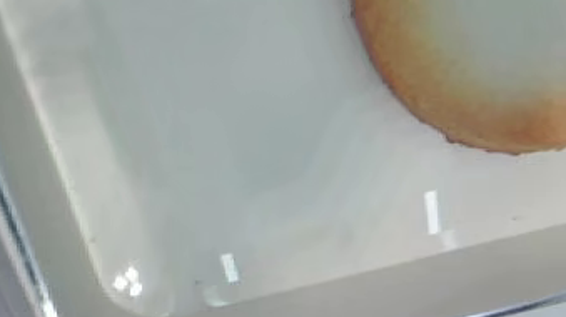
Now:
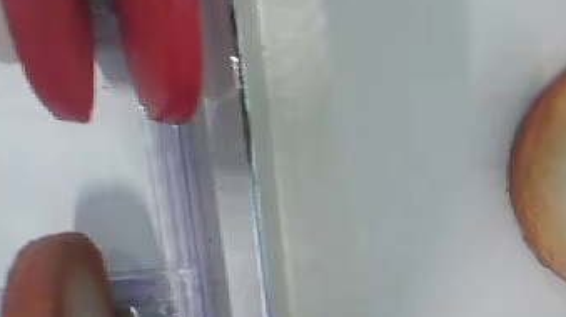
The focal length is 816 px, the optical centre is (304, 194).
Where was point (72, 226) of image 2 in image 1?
out of view
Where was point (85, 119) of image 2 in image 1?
out of view
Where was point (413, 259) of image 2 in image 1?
[232, 124]
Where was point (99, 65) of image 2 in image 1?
out of view
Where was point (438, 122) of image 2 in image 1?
out of view
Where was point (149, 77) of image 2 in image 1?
out of view
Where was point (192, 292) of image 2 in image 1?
out of view
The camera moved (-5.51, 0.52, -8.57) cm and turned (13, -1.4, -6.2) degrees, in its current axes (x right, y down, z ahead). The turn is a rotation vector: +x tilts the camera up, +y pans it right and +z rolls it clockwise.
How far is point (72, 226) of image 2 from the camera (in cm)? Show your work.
Match in image 1: out of view, so can't triangulate
Depth by eye ≈ 29.0 cm
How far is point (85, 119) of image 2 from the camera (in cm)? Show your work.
Match in image 1: out of view, so can't triangulate
Depth by eye ≈ 23.6 cm
